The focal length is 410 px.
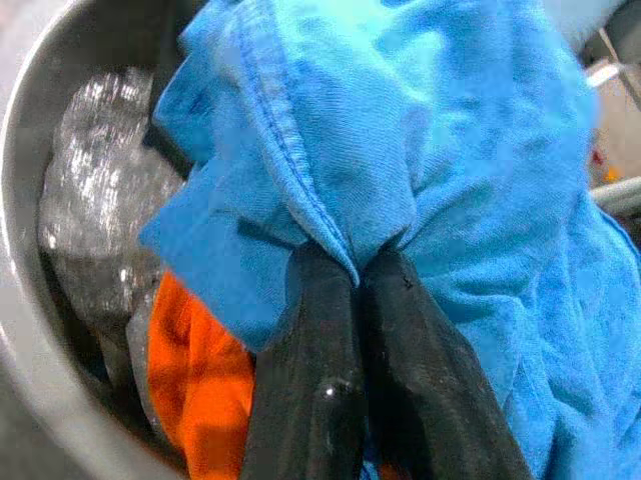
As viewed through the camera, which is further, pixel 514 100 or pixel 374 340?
pixel 514 100

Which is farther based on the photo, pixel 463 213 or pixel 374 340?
pixel 463 213

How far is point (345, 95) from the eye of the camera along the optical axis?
0.277 ft

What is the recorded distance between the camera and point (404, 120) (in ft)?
0.301

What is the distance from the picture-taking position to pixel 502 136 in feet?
0.347

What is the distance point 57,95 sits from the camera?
0.185 m

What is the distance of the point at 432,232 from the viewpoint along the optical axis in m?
0.101

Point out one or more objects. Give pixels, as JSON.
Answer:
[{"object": "crinkly clear plastic bag", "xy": [95, 199]}]

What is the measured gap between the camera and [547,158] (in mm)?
109

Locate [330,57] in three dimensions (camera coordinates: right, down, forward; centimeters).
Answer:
(0.1, -3.9, 8.7)

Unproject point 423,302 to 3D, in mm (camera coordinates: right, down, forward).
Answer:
(17, 11, 71)

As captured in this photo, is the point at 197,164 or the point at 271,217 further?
the point at 197,164

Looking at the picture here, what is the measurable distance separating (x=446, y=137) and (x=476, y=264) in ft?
0.112

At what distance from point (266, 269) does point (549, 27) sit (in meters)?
0.107

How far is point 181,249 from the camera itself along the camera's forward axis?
4.90 inches

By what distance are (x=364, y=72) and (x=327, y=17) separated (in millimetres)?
14

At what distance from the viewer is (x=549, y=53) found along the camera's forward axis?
11.4 cm

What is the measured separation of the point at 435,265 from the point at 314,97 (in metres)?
0.053
